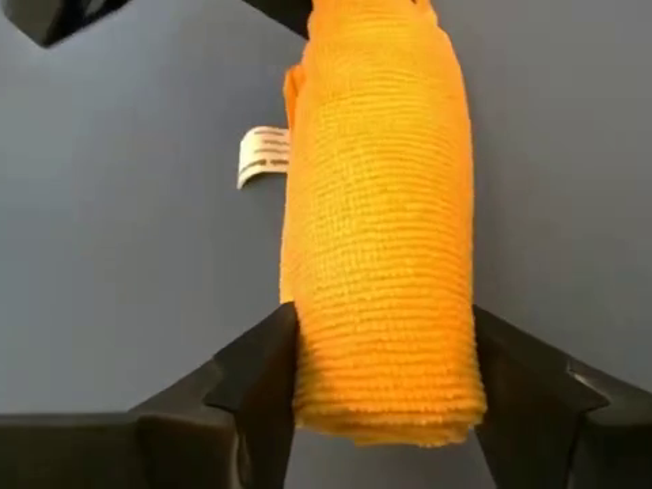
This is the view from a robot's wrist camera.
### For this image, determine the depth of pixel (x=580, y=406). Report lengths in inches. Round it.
Depth: 2in.

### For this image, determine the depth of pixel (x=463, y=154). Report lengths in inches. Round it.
Depth: 5in.

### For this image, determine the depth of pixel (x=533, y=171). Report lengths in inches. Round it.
Depth: 5in.

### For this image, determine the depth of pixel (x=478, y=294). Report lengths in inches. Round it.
Depth: 5in.

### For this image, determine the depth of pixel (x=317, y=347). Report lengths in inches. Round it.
Depth: 4in.

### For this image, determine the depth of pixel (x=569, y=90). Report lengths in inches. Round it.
Depth: 5in.

